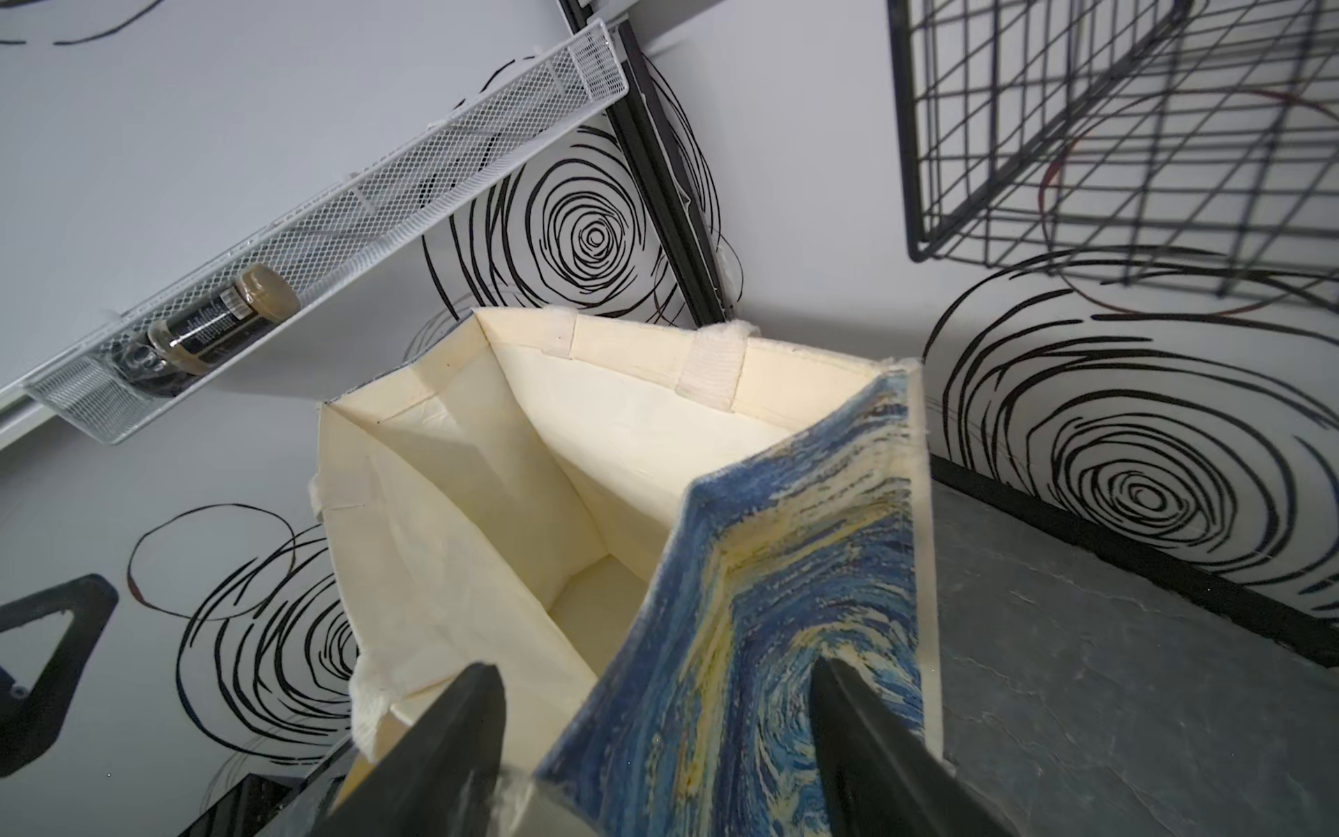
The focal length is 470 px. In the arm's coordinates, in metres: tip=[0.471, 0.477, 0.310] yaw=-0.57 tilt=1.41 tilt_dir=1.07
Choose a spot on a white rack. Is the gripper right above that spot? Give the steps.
White rack: pixel (323, 245)
Where the gripper would land: below the image
Gap right in the image ≈ -0.235 m
Gap up in the image ≈ 0.301 m
Image right, in the arm's axes = (cos(yaw), sin(yaw)) = (cos(-0.57), sin(-0.57)) = (0.842, -0.540)
Image up, in the arm's axes = (-sin(yaw), cos(yaw)) = (0.540, 0.842)
Move = gap right × image right + gap up × image up = -0.235 × (0.842, -0.540) + 0.301 × (0.540, 0.842) = (-0.035, 0.380) m
Target = tip + move = (0.471, 0.477) + (-0.035, 0.380) = (0.436, 0.857) m
Distance to move = √((-0.035)² + 0.380²) = 0.382 m
Lined up (within 0.02 m)? 0.382 ≥ 0.02, so no
